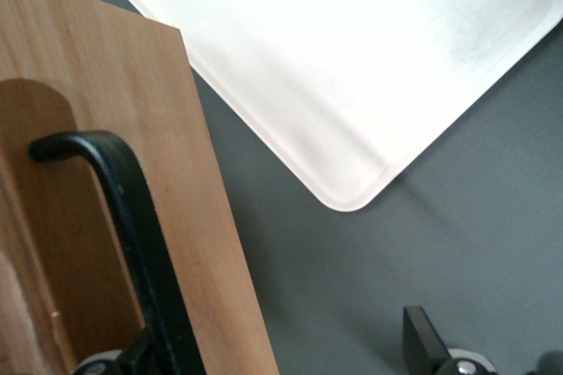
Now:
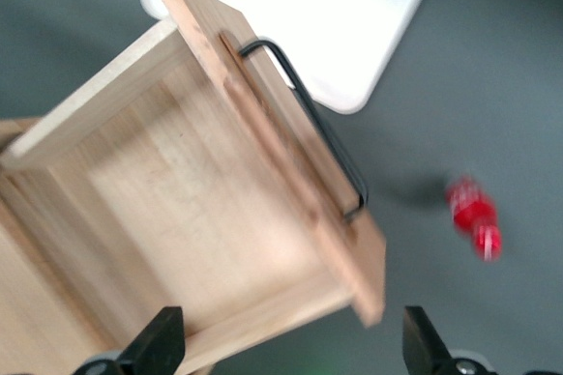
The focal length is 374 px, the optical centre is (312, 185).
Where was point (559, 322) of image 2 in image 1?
out of view
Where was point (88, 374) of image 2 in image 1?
on the gripper
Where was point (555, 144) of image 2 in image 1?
out of view
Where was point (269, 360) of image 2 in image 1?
out of view
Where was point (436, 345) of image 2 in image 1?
on the gripper
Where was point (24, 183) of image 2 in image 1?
out of view
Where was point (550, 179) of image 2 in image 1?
out of view
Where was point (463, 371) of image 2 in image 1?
on the gripper
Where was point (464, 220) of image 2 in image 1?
out of view
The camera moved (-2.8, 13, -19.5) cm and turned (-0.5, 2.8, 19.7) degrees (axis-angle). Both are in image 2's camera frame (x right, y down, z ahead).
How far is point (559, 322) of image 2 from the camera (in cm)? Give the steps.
In image 1: out of view, so can't triangulate
Depth by eye ~ 59.4 cm
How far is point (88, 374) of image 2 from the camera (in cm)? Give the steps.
In image 1: it moves with the camera, so can't triangulate
Depth by eye ~ 9.6 cm
